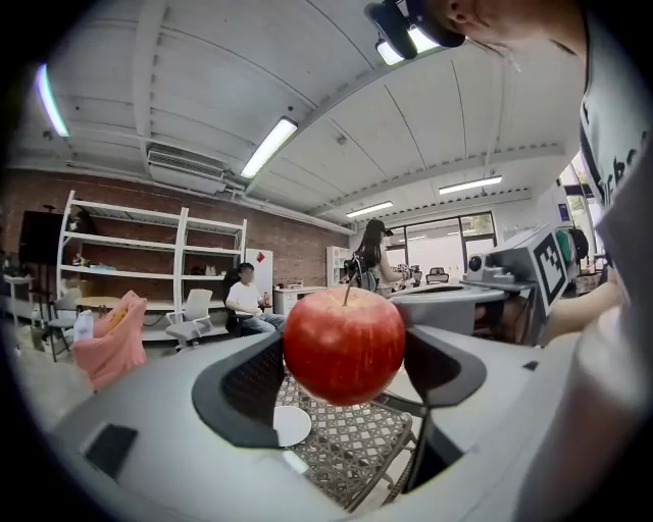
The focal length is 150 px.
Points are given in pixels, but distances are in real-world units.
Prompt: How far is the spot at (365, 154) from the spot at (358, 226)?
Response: around 10.0ft

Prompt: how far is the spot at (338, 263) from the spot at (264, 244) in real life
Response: around 6.6ft

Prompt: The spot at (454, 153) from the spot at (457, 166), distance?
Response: around 0.8ft

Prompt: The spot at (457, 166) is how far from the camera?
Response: around 5.8ft

